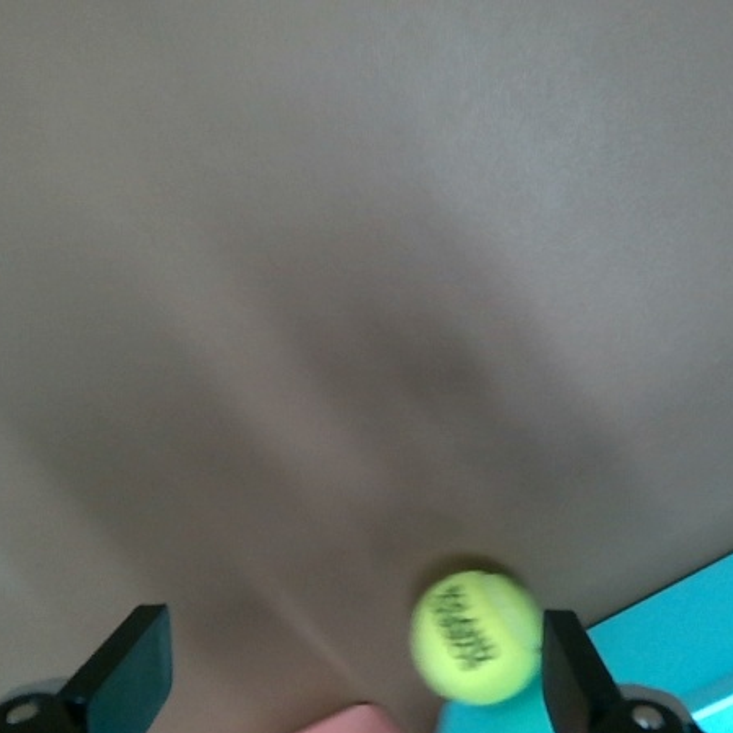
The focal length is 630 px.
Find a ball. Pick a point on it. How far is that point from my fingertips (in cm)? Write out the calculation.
Where the fingertips would meet: pixel (362, 624), depth ≈ 16.4 cm
Ball: pixel (477, 634), depth ≈ 33.6 cm
Ahead = object depth − fingertip depth = 33.6 − 16.4 = 17.2 cm
Right of the fingertips ≈ 5.0 cm
Down from the fingertips ≈ 6.8 cm
Total distance = √(ahead² + right² + down²) = √(17.2² + 5.0² + 6.8²) = 19.2 cm
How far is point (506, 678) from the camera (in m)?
0.34
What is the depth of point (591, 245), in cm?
31.3
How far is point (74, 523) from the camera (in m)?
0.39
